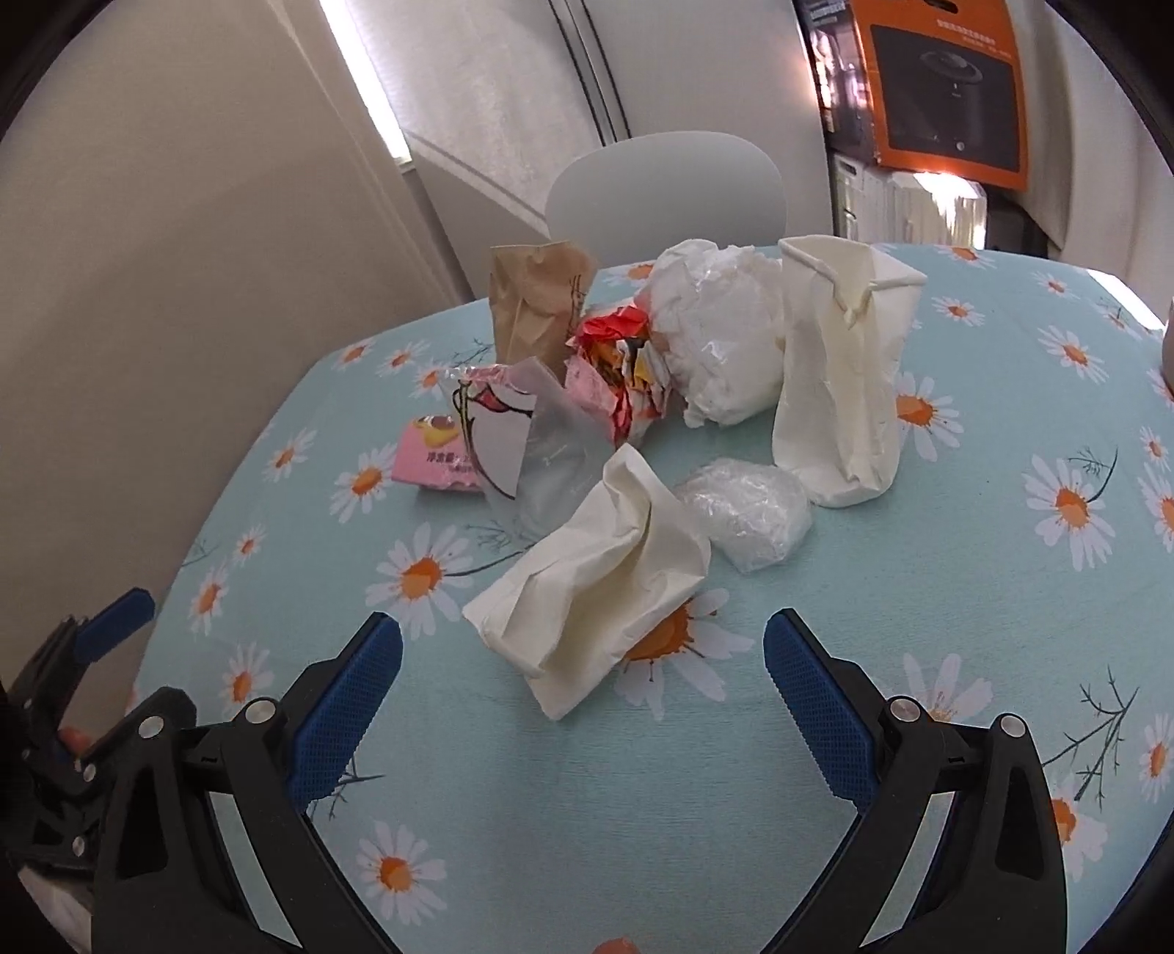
Which is closer to the camera if you compare the crumpled cream paper bag at <595, 588> and the white crumpled plastic bag at <723, 338>?
crumpled cream paper bag

Which one's nearer, the upright cream bag at <844, 382> or the brown paper bag at <533, 301>?
upright cream bag

How wide should I open the fingers to get around the crumpled cream paper bag at <595, 588>? [cm] Number only.
6.3

If I'm looking through this camera, how far away is the pink packet at <434, 459>? [cm] Number only.
21.2

